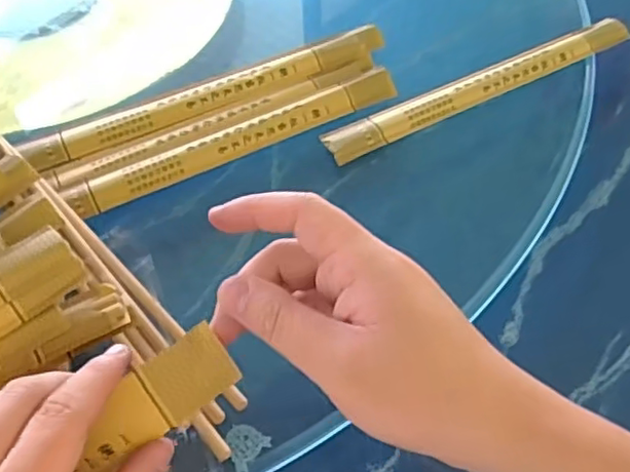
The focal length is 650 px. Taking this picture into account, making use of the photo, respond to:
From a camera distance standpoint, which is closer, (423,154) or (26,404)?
(26,404)

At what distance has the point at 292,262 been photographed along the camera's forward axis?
284mm

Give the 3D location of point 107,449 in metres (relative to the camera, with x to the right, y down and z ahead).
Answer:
(-0.089, 0.092, 0.277)

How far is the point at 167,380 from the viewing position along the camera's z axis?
0.279 metres

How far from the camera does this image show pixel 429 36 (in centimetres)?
55.9

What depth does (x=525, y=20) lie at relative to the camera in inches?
21.44

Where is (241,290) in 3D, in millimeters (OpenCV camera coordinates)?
(-31, 23, 270)

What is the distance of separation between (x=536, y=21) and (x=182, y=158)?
322 mm

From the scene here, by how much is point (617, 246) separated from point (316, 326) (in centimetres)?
27.2

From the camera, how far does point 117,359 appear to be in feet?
0.922

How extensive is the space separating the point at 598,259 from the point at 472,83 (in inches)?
5.99

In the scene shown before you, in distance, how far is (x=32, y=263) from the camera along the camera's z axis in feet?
1.027

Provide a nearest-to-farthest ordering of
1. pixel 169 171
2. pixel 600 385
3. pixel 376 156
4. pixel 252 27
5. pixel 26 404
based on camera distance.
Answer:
pixel 26 404, pixel 600 385, pixel 169 171, pixel 376 156, pixel 252 27

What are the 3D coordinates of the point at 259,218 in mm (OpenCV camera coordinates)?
(-24, -8, 276)

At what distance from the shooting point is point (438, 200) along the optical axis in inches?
17.33

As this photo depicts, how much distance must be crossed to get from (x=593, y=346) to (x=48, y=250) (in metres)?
0.314

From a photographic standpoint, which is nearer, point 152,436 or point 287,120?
point 152,436

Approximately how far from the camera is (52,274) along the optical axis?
316 millimetres

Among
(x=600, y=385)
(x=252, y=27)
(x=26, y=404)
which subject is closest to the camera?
(x=26, y=404)

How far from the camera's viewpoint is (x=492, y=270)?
0.386 m

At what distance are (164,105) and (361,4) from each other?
0.755ft

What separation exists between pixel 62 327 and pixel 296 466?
143 millimetres

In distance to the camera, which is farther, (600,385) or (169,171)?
(169,171)
